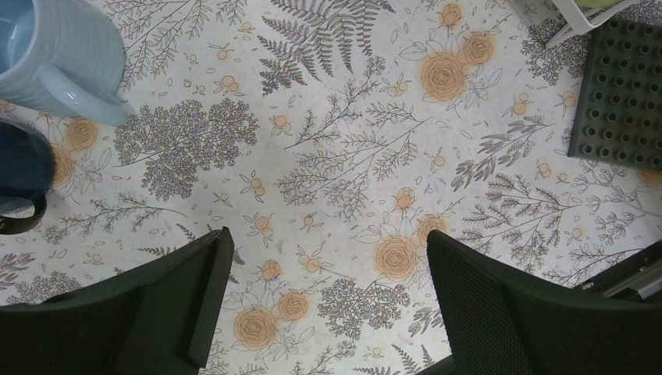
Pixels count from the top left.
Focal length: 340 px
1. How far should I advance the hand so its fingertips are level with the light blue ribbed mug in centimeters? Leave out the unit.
14.9
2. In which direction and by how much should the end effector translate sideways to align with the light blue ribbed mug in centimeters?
left by 18.8
